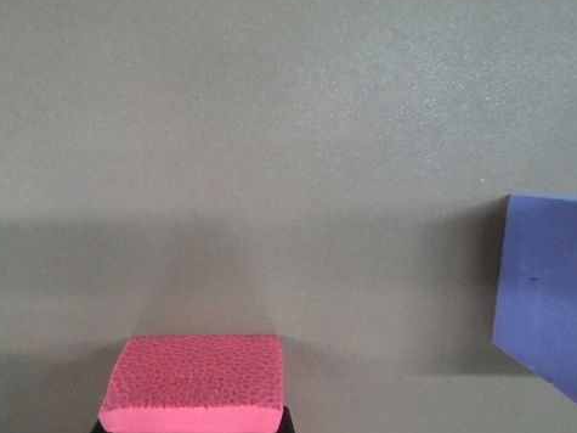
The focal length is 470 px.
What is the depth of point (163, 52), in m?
0.17
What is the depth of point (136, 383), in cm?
14.8
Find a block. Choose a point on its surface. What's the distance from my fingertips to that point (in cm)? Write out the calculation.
Where the fingertips would meet: at (195, 430), depth ≈ 16.4 cm
Block: at (554, 299), depth ≈ 14.9 cm
Ahead = object depth - fingertip depth = 14.9 - 16.4 = -1.5 cm
Right of the fingertips ≈ 11.6 cm
Down from the fingertips ≈ -4.7 cm
Total distance = √(ahead² + right² + down²) = √((-1.5)² + 11.6² + (-4.7)²) = 12.6 cm
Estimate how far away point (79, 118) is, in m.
0.17
